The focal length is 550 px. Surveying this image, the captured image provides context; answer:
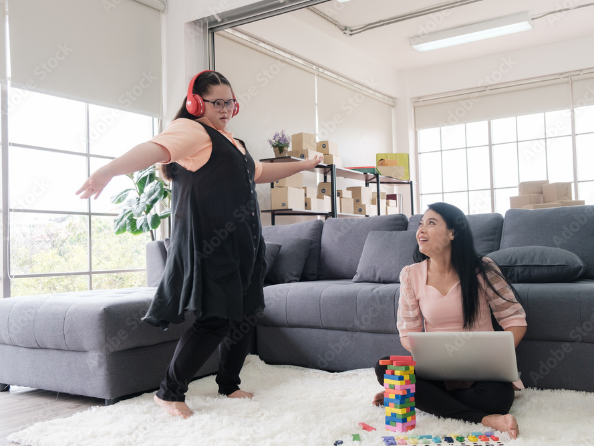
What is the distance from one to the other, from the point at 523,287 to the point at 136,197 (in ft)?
9.50

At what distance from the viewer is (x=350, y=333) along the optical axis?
2701 mm

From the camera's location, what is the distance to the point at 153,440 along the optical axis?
176cm

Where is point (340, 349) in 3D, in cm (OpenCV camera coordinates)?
(22, 63, 272)

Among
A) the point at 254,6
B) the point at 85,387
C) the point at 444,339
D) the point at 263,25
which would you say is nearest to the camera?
the point at 444,339

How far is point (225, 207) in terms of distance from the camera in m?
2.01

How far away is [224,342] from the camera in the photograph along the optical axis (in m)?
2.33

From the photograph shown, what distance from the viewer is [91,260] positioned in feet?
13.6

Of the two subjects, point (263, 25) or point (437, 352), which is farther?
point (263, 25)

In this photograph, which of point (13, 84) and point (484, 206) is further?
point (484, 206)

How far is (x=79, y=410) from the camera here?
87.5 inches

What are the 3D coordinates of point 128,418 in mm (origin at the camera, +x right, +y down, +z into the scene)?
(-617, 715, 2001)

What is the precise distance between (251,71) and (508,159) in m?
3.90

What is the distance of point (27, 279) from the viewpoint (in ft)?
12.4

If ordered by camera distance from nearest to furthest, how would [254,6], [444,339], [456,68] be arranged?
[444,339] → [254,6] → [456,68]

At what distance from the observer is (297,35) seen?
584 centimetres

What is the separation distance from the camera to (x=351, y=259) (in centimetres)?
334

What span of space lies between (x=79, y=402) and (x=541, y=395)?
191cm

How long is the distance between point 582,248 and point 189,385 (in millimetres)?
1957

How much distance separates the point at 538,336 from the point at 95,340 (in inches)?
71.5

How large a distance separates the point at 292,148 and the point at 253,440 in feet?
13.2

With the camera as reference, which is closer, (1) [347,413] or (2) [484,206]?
(1) [347,413]

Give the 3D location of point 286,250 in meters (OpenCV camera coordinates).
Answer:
(-0.07, 0.17, 3.32)
